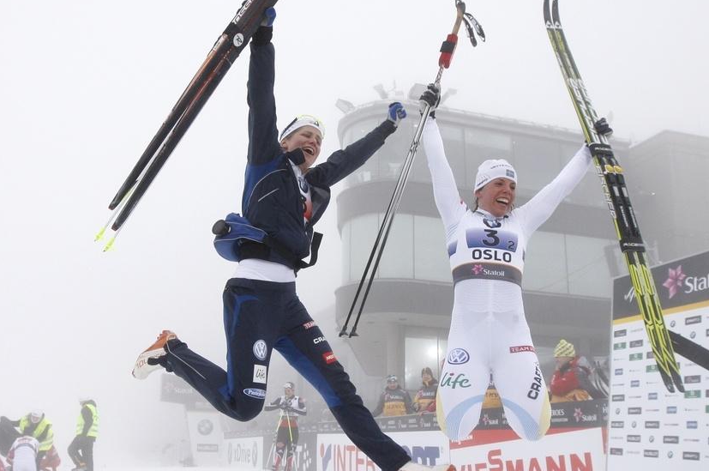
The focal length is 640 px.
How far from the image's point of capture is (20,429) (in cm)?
1428

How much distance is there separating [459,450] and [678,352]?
17.6 ft

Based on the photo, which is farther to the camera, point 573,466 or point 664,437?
point 573,466

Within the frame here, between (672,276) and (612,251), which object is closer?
(672,276)

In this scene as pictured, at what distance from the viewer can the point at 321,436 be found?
57.7ft

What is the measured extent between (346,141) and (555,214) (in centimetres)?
865

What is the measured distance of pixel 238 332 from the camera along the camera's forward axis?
3.65m

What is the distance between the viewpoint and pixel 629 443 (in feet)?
25.3

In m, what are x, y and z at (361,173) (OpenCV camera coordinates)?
(0.27, -2.43, 25.43)

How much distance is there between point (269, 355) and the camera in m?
3.76

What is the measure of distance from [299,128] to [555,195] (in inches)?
82.5

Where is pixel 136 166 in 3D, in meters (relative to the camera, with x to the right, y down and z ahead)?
(-1.28, -0.40, 3.82)

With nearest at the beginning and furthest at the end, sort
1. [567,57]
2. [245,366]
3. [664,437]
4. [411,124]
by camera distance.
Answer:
[245,366], [567,57], [664,437], [411,124]

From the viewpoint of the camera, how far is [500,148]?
24.6m

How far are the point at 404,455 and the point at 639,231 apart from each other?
7.97 feet

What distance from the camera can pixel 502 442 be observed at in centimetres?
1062

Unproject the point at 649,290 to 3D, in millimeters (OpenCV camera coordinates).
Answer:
(2142, 398, 4615)

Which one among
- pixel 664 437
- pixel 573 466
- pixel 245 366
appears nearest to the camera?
pixel 245 366

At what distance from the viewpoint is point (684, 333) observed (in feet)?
24.6

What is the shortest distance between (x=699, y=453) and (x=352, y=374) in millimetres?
23327

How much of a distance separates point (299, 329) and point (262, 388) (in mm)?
421

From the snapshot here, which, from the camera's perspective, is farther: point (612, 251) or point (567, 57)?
point (612, 251)

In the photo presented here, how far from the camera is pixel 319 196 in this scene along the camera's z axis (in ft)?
13.6
